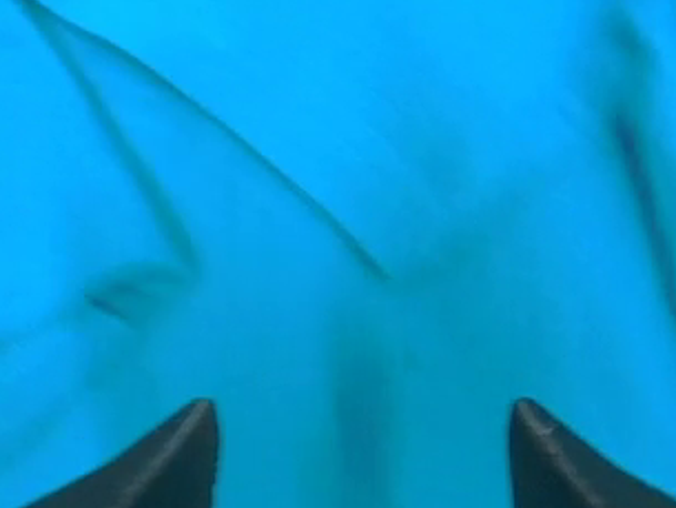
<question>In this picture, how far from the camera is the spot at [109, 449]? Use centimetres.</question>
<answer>Depth: 20.9cm.</answer>
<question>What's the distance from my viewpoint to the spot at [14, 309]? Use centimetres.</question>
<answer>Close to 21.1cm.</answer>
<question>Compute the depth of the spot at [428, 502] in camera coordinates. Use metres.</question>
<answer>Around 0.199m.</answer>
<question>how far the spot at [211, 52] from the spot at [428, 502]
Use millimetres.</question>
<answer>approx 116mm</answer>
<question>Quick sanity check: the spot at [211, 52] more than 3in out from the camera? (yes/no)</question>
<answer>Yes</answer>
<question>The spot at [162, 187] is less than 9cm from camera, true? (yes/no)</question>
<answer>No</answer>
